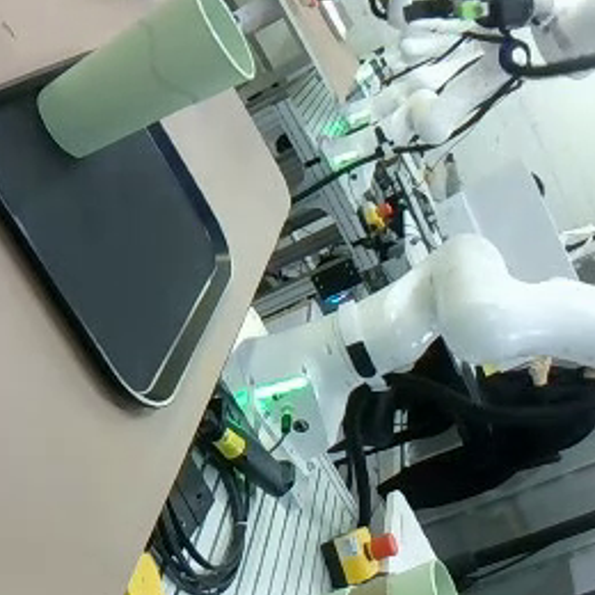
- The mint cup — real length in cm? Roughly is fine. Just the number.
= 17
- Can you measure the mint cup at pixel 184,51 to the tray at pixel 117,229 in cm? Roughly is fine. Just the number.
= 17
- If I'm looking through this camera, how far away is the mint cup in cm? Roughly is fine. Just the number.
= 56
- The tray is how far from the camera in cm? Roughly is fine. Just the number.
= 67
